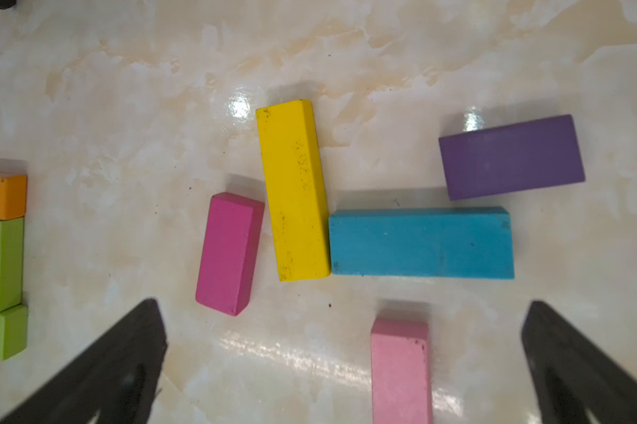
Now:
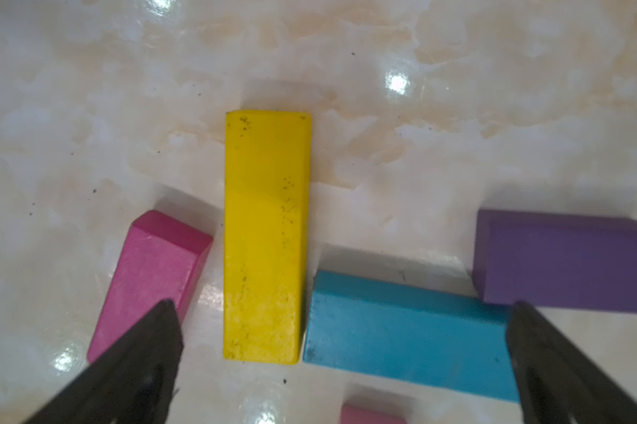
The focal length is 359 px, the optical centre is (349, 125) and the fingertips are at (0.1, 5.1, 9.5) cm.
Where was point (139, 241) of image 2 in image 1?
[216, 214]
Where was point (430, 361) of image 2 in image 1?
[424, 255]
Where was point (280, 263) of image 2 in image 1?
[304, 201]
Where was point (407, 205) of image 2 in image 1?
[388, 148]
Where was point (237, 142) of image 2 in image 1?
[264, 126]
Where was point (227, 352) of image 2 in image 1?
[281, 275]
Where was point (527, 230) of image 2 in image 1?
[467, 138]
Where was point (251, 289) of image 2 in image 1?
[289, 224]
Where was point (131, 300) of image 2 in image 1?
[215, 257]
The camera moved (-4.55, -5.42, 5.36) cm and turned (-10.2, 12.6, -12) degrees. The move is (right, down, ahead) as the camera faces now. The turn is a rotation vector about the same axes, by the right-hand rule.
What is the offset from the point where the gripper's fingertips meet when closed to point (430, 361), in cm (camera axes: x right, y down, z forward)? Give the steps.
Same point in image 1: (424, 255)
Lens distortion: small
Corrected for the turn = (424, 255) rotated by (10.2, -12.6, 12) degrees = (322, 189)
Disparity in y = 189 - 361 = -172 px
Pixels from centre = 189 - 125 = 64 px
Depth = (focal length * move down - pixels from centre * move ahead) / disparity = (359 * (-5.42) - 64 * 5.36) / (-172) = (-1945.78 - 343.04) / (-172) = -2288.82 / (-172) = 13.3 cm
Right of the camera ≈ 3.0 cm
Down from the camera ≈ 8.2 cm
Offset = (right, down, depth) - fingertips = (3.0, 8.2, 13.3) - (0.1, 5.1, 9.5) = (2.9, 3.1, 3.8) cm
Would closing now pinch that exact spot? no
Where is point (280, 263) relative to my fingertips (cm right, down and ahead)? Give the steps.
Same point in image 1: (304, 201)
Lens distortion: small
Corrected for the turn = (304, 201) rotated by (10.2, -12.6, 12) degrees = (213, 119)
Disparity in y = 119 - 263 = -144 px
Pixels from centre = 119 - 125 = -6 px
Depth = (focal length * move down - pixels from centre * move ahead) / disparity = (359 * (-5.42) - (-6) * 5.36) / (-144) = (-1945.78 - (-32.16)) / (-144) = -1913.62 / (-144) = 13.3 cm
Right of the camera ≈ -2.5 cm
Down from the camera ≈ 4.8 cm
Offset = (right, down, depth) - fingertips = (-2.5, 4.8, 13.3) - (0.1, 5.1, 9.5) = (-2.6, -0.3, 3.8) cm
Would closing now pinch that exact spot? no
